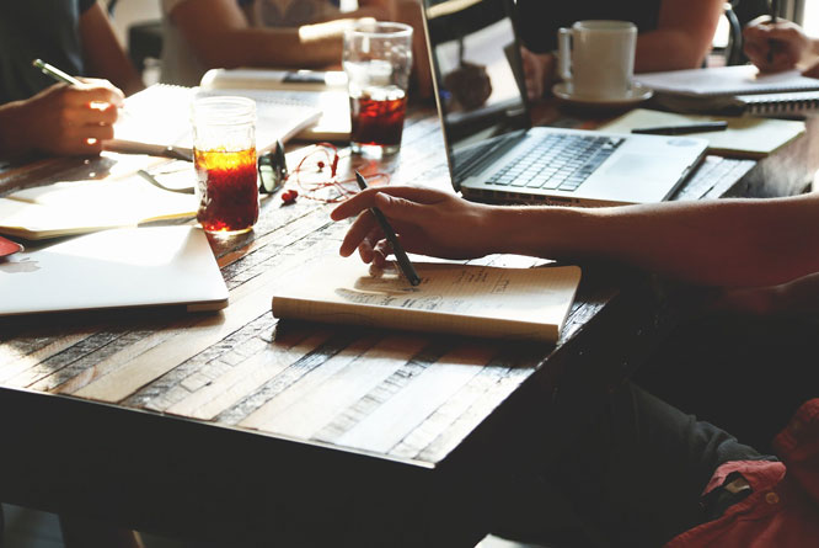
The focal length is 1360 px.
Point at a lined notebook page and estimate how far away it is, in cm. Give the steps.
Position in the image: (435, 298)
Opposite edges: (276, 296), (571, 301)
Size in pixels = sqrt((571 - 276)**2 + (301 - 296)**2) = 295 px
Physical size ~ 24.8 cm
Distance = focal length * physical size / size in pixels = 1360 * 24.8 / 295 = 114.3 cm
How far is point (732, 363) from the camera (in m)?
1.551
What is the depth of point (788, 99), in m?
1.811
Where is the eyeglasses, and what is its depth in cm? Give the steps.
Position in the image: (263, 166)
Opposite edges: (140, 176), (287, 168)
Size in pixels = sqrt((287 - 140)**2 + (176 - 168)**2) = 147 px
Physical size ~ 15.9 cm
Distance = focal length * physical size / size in pixels = 1360 * 15.9 / 147 = 147.1 cm
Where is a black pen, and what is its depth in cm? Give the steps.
Position in the image: (391, 239)
Opposite edges: (356, 171), (416, 285)
Size in pixels = sqrt((416 - 356)**2 + (285 - 171)**2) = 129 px
Physical size ~ 11.2 cm
Distance = focal length * physical size / size in pixels = 1360 * 11.2 / 129 = 118.1 cm
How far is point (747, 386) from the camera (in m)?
1.526
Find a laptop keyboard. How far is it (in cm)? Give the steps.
Position in the image: (557, 161)
Opposite edges: (487, 182), (624, 139)
Size in pixels = sqrt((624 - 487)**2 + (182 - 139)**2) = 144 px
Physical size ~ 16.4 cm
Distance = focal length * physical size / size in pixels = 1360 * 16.4 / 144 = 154.9 cm
